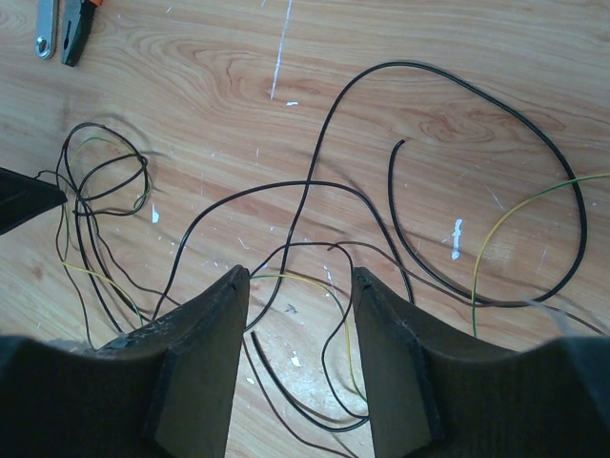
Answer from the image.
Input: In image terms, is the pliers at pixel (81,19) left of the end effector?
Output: yes
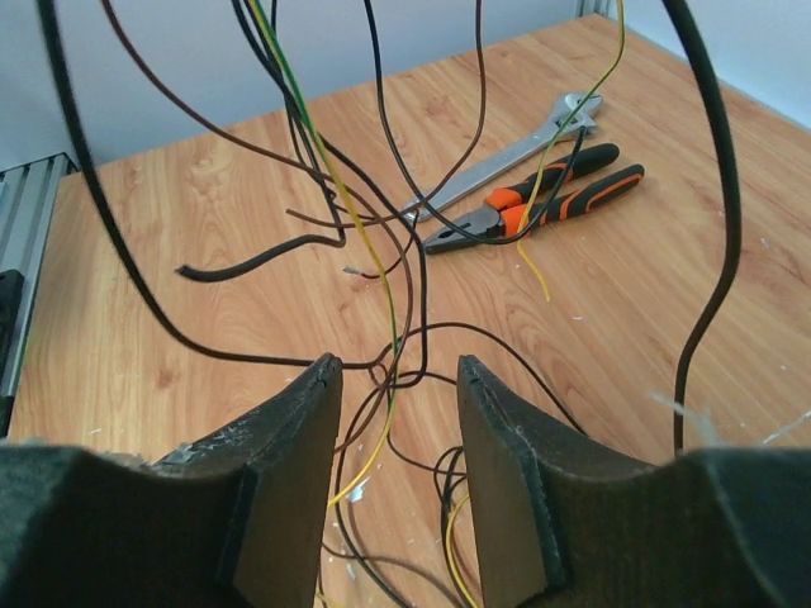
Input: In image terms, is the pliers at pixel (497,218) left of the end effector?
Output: no
